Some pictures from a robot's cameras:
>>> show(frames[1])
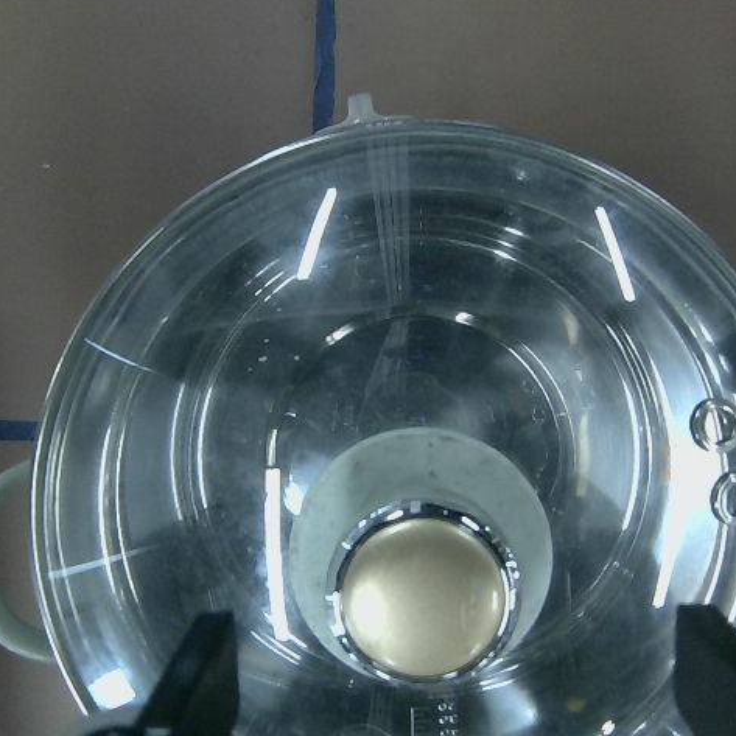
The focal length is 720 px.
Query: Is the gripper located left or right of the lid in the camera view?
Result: left
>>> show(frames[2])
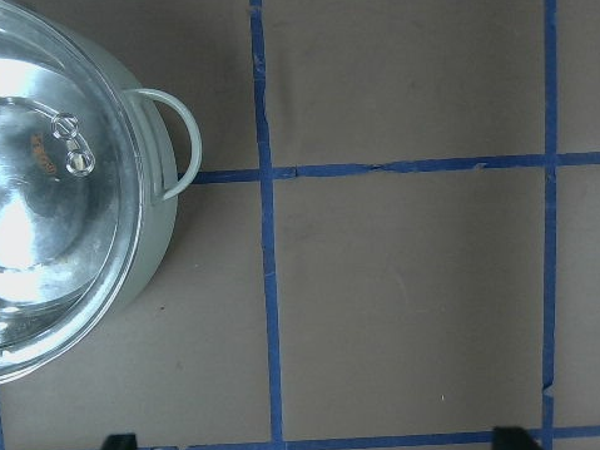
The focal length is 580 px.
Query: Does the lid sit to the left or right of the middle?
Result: left
